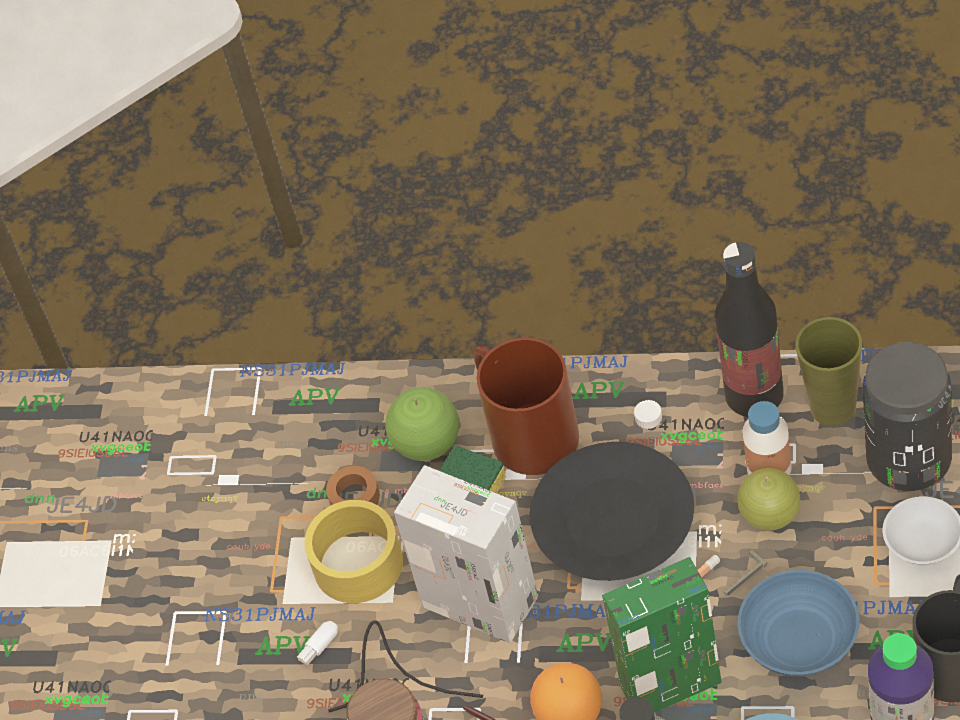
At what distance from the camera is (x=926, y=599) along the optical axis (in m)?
2.603

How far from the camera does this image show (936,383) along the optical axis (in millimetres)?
2673

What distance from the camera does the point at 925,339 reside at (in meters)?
3.699

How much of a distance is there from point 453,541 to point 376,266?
1.318 metres

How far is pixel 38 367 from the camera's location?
3882 millimetres

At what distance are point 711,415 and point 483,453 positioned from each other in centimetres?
23.6

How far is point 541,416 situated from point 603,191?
119.0cm

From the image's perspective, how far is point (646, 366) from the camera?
9.557 feet

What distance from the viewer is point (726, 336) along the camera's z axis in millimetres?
2759

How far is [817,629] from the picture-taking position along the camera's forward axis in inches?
106.20

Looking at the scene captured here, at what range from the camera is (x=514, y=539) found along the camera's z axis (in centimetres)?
265.9

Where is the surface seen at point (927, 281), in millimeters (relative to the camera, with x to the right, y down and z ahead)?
(597, -105, 3754)

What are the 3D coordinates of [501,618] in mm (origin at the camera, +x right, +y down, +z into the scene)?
(21, 248, 2705)

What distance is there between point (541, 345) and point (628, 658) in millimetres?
377

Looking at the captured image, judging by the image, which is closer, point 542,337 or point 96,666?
point 96,666

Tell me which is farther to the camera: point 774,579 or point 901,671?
point 774,579

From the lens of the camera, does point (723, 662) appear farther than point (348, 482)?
No
